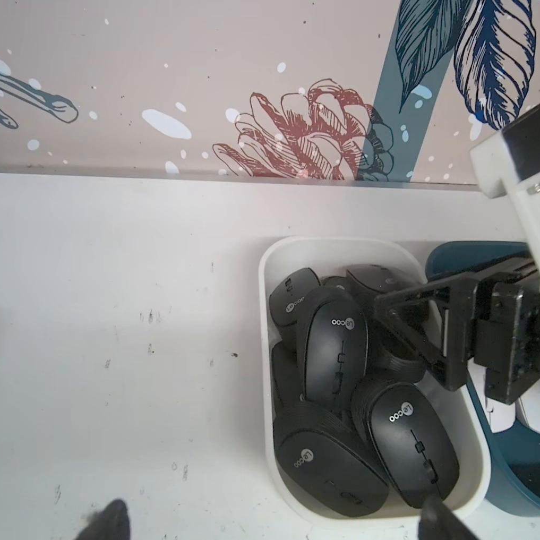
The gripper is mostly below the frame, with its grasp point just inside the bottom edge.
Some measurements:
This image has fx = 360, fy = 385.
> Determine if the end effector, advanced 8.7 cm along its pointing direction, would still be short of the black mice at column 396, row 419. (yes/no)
Yes
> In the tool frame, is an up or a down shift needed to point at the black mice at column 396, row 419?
Down
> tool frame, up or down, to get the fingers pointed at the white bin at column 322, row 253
Down
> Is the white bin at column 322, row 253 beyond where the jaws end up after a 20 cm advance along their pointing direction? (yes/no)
Yes
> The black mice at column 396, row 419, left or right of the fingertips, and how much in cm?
9.3 cm right
